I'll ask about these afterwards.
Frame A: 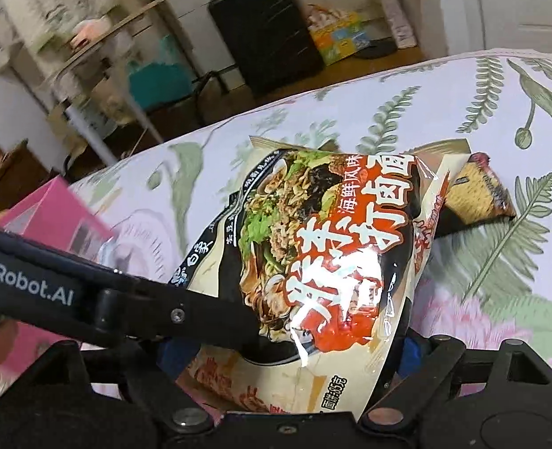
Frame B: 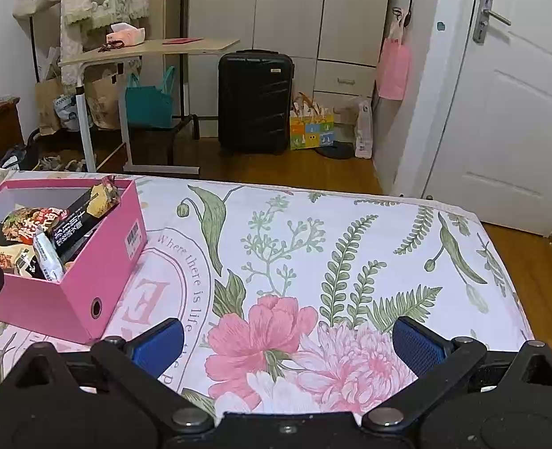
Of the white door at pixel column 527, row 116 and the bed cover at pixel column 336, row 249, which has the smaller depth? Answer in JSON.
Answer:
{"result": "bed cover"}
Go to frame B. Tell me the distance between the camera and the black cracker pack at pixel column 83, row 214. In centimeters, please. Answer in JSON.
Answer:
{"result_cm": 35.7}
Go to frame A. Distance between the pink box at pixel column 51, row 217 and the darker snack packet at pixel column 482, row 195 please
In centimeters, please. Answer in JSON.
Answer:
{"result_cm": 37.2}
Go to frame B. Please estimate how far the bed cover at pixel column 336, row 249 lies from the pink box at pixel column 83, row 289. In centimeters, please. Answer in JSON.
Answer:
{"result_cm": 35.3}
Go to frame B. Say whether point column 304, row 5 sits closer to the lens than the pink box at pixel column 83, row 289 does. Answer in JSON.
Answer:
{"result": false}
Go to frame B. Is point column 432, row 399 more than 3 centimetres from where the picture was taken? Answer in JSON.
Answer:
{"result": true}
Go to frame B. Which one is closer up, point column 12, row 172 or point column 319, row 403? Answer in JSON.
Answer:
{"result": "point column 319, row 403"}
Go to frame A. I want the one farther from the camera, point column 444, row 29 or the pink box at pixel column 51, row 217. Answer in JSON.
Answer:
{"result": "point column 444, row 29"}
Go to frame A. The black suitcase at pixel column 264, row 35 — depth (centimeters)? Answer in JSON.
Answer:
{"result_cm": 129.6}
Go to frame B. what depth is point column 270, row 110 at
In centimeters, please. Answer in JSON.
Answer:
{"result_cm": 162.2}
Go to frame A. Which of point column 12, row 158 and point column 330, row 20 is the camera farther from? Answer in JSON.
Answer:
{"result": "point column 330, row 20"}
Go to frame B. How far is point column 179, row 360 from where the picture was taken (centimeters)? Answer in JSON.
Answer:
{"result_cm": 33.3}
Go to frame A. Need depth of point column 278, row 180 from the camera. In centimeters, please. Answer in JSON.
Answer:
{"result_cm": 16.4}
